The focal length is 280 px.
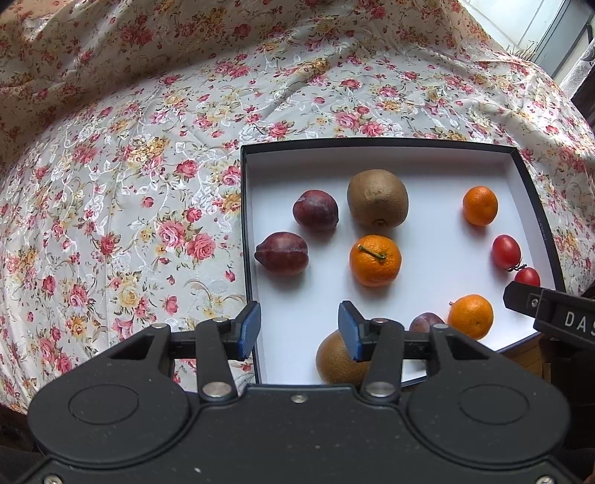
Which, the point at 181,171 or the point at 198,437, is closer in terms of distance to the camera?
the point at 198,437

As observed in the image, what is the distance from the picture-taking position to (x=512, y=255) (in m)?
0.22

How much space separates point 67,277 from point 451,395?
336mm

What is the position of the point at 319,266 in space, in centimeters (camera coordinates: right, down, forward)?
(1.7, 2.0, 23.9)

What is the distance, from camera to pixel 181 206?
0.837ft

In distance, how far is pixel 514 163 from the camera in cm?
26.0

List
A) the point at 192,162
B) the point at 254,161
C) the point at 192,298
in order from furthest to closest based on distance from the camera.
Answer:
the point at 192,162 > the point at 254,161 > the point at 192,298

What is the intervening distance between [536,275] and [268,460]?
31.0cm

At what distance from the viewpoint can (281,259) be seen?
21.3 cm

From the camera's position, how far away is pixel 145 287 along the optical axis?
0.739 ft

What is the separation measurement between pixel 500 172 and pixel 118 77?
1.954 feet

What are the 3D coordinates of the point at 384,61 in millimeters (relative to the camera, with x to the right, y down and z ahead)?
(136, -291, 363)

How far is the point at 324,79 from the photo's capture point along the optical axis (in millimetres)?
333

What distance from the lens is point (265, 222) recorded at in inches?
9.86

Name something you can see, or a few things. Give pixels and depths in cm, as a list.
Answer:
- box [528, 194]: 24.5 cm
- kiwi [336, 363]: 17.9 cm

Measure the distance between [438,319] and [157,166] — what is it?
32.1 centimetres

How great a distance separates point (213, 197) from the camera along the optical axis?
259 mm

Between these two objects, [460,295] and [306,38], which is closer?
[460,295]
